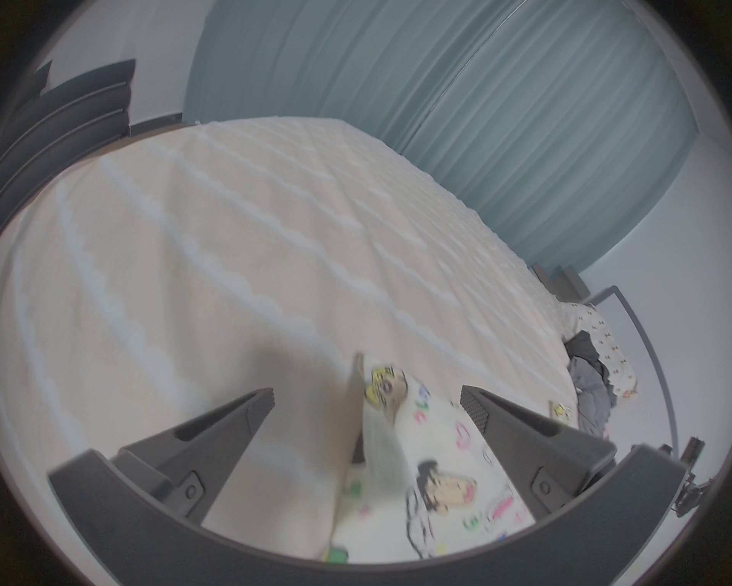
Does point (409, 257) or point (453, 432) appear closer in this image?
point (453, 432)

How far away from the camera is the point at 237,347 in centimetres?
10.7

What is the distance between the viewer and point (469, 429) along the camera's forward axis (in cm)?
14.6

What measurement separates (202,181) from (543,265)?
6.248 ft

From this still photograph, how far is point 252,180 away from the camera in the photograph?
20.2 centimetres

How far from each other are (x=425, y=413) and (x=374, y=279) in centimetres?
13.2

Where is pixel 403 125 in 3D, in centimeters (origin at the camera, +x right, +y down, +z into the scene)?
(20.0, -88.2, 84.1)

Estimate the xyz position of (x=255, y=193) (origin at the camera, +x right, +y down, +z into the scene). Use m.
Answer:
(-0.124, -0.112, 0.191)

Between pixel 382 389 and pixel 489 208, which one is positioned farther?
pixel 489 208

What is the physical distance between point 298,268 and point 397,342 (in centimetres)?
10.7

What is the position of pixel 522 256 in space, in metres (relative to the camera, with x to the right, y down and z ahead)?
(1.141, -0.265, 1.211)

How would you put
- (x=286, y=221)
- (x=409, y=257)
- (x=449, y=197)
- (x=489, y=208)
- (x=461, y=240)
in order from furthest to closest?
(x=489, y=208) → (x=449, y=197) → (x=461, y=240) → (x=409, y=257) → (x=286, y=221)

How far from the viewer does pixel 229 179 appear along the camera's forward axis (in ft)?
0.604

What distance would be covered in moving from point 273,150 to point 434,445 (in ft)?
1.421

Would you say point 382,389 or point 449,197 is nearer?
point 382,389

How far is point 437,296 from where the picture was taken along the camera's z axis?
0.807ft

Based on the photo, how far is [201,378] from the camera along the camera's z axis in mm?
85

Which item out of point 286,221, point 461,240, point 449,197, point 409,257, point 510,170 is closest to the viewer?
point 286,221

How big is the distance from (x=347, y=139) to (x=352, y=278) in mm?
570

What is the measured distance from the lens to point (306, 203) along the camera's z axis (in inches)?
8.72

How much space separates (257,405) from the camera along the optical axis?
0.077 m

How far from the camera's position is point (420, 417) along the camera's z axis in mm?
130

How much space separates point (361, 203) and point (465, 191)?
103.2 cm
